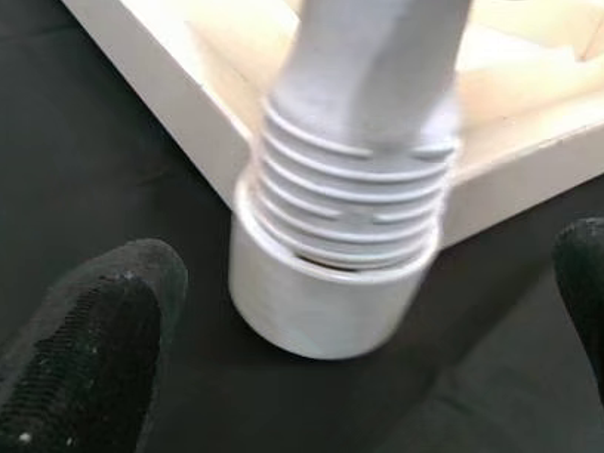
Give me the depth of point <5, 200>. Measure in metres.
About 0.211 m
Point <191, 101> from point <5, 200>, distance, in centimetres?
About 7.2 cm
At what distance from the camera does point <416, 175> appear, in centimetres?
About 13.5 cm
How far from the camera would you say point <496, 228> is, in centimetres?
About 25.0 cm
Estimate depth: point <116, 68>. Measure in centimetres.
About 28.0 cm
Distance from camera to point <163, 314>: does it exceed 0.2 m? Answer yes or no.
No
